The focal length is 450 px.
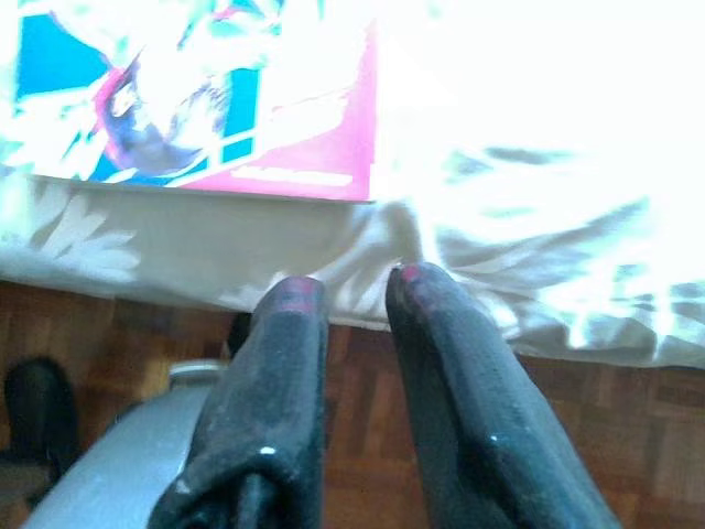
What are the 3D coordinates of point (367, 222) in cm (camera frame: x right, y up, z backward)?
(1.0, 1.9, -22.9)

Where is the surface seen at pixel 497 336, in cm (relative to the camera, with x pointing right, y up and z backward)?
(2.3, -1.2, -6.8)

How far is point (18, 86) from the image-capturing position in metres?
0.211

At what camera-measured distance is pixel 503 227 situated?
0.223 m

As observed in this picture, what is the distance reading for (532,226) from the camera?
22.3 cm

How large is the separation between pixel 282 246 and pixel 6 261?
6.38 inches

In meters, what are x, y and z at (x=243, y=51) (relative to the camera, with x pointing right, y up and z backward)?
(-0.050, 0.101, -0.212)

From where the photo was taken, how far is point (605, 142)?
0.221 metres

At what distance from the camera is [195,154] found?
0.700 ft

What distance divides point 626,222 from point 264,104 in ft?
0.638

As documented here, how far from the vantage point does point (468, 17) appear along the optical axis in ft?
0.734

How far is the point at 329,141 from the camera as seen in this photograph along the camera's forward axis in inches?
8.53

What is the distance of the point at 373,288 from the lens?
0.810 ft

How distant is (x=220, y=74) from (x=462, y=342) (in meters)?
0.195

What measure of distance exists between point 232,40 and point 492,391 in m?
0.210

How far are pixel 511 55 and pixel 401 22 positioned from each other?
60 millimetres

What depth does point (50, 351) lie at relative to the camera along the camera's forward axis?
2.153ft

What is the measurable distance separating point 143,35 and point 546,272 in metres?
0.235
